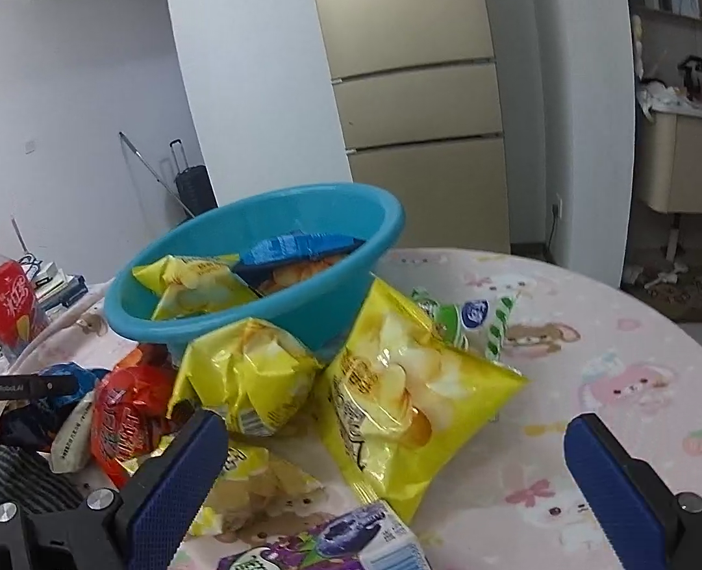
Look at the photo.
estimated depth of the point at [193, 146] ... 3.59 m
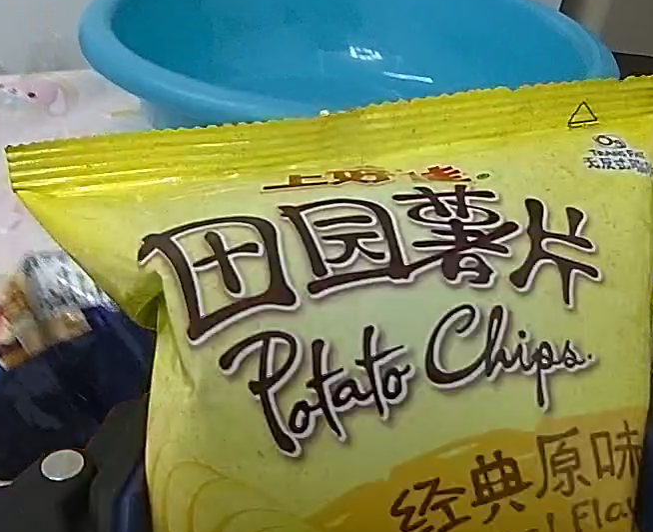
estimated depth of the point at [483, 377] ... 0.08 m
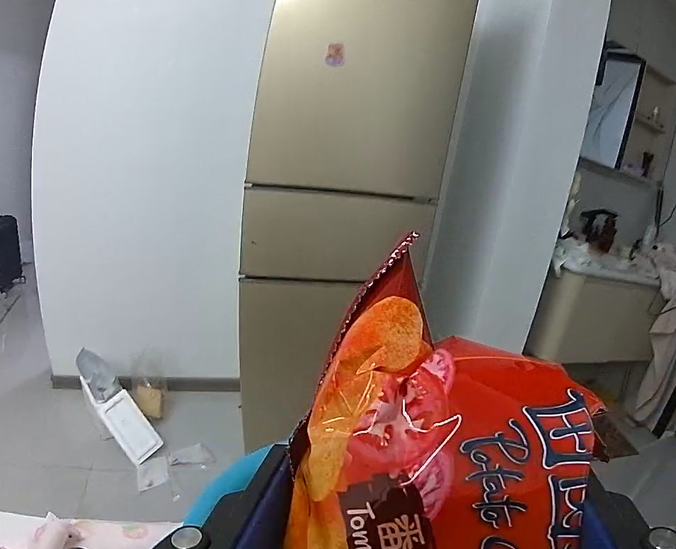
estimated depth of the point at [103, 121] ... 1.41 m
